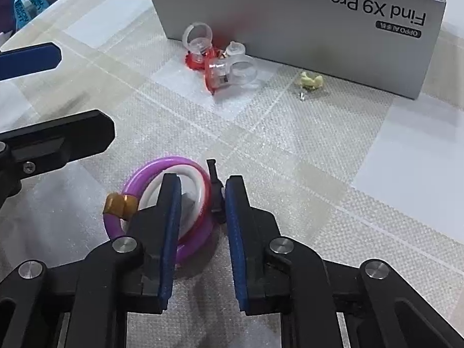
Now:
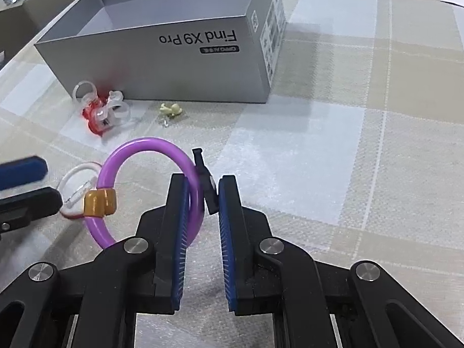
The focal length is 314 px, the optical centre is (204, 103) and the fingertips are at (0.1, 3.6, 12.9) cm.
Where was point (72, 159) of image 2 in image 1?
[172, 117]
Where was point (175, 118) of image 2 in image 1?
[313, 93]
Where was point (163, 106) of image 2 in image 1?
[304, 75]
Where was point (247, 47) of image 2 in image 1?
[430, 36]
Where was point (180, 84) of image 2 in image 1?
[327, 54]
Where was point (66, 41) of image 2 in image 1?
out of view
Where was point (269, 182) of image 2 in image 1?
[418, 190]
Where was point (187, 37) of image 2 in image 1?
[367, 4]
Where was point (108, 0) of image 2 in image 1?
out of view
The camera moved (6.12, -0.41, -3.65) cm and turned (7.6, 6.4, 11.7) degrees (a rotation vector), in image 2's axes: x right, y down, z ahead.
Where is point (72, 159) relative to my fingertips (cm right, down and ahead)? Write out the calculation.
Match in image 1: (172, 117)
Lens distortion: too large to triangulate
Estimated depth ≈ 21.2 cm
Right of the camera ≈ -9.6 cm
Down from the camera ≈ 4.1 cm
Offset = (right, down, depth) - fingertips = (-9.6, 4.1, 21.2) - (0.1, 3.6, 12.9) = (-9.7, 0.5, 8.3) cm
Between the fingers? no
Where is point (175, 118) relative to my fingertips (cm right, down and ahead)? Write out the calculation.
Match in image 1: (313, 93)
Lens distortion: small
Without the rotation = (313, 93) rotated by (-7.6, -6.4, -11.7) degrees = (275, 116)
Shift in x = 275 - 175 = 100 px
Pixels from centre = 275 - 204 = 71 px
Depth = (focal length * move right - pixels from centre * move ahead) / shift = (314 * 6.12 - 71 * (-3.65)) / 100 = (1921.68 - (-259.15)) / 100 = 2180.83 / 100 = 21.8 cm
Right of the camera = (x - centre x) * depth / focal length = (175 - 204) * 21.8 / 314 = -2.0 cm
Down from the camera = (y - centre y) * depth / focal length = (118 - 103) * 21.8 / 314 = 1.0 cm
Offset = (right, down, depth) - fingertips = (-2.0, 1.0, 21.8) - (0.1, 3.6, 12.9) = (-2.1, -2.6, 8.9) cm
Between the fingers? no
